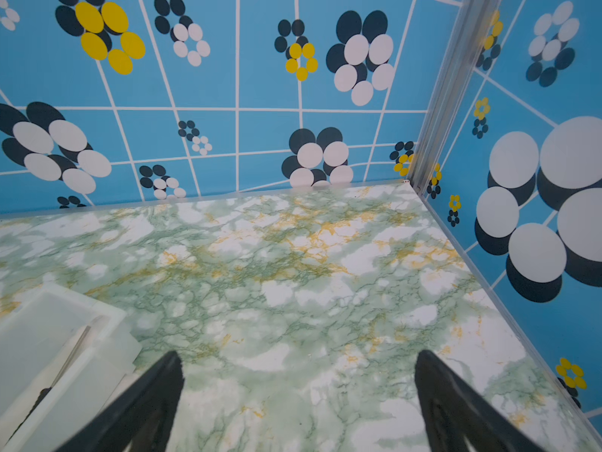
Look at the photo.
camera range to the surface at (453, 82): 45.2 centimeters
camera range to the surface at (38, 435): 20.9 centimeters
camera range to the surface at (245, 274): 39.5 centimeters
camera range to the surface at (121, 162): 48.5 centimeters
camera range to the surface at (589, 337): 31.4 centimeters
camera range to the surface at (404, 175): 60.7 centimeters
